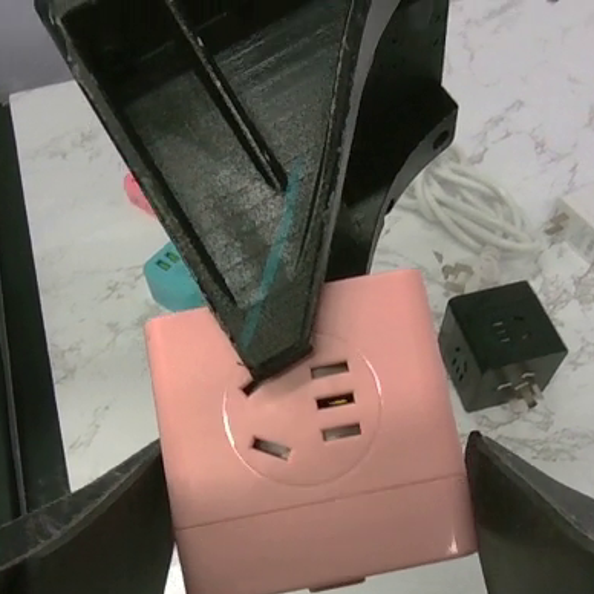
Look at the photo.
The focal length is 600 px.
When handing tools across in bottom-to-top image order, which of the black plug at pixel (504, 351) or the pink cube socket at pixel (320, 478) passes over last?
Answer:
the black plug
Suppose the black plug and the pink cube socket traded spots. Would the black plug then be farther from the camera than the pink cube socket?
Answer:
no
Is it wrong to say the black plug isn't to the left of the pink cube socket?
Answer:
no
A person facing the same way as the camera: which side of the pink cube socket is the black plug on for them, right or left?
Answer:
right
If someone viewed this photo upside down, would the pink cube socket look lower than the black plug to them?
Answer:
no
